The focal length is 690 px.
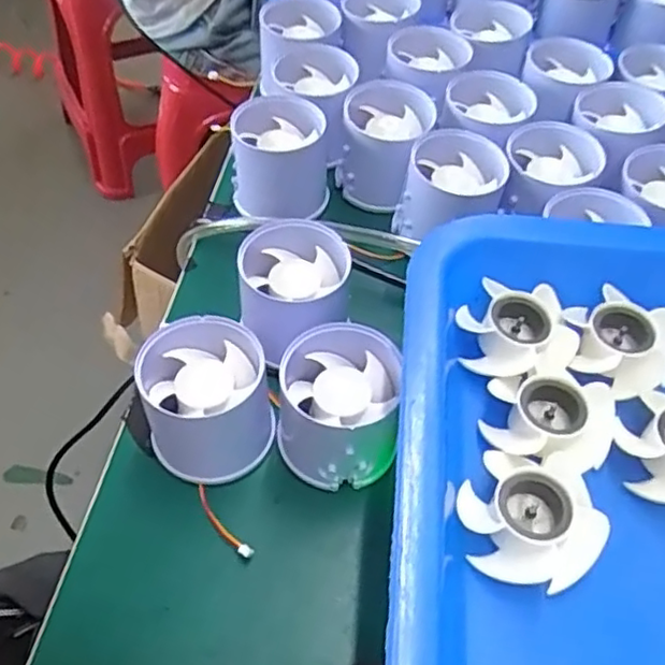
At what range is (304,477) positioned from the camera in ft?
0.995

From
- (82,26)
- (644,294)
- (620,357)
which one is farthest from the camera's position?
(82,26)

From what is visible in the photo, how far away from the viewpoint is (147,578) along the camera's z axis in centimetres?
27.2

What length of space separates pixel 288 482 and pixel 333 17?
0.307 m

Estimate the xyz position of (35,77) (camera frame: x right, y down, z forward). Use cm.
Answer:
(-72.2, -61.9, 171.9)

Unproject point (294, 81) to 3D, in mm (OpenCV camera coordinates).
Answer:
(-23, -153, 426)

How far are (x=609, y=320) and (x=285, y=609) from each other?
0.556 ft

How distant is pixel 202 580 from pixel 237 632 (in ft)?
0.085

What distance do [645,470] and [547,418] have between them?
0.036m

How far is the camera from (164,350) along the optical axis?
0.973ft

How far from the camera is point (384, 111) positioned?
0.406m

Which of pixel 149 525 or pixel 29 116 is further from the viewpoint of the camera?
pixel 29 116

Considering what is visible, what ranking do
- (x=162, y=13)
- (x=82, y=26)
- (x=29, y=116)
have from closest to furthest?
(x=162, y=13)
(x=82, y=26)
(x=29, y=116)

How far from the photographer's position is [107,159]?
142.5 centimetres

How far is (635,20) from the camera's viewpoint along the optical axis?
0.505m

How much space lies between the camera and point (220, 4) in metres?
0.879

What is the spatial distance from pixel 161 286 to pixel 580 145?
52.5cm

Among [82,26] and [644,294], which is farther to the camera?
[82,26]

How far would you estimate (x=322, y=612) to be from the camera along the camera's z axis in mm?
268

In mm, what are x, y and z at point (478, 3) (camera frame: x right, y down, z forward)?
(100, -225, 479)

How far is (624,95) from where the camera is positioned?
40.4cm

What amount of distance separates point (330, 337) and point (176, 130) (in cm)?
92.9

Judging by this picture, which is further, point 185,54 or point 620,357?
point 185,54
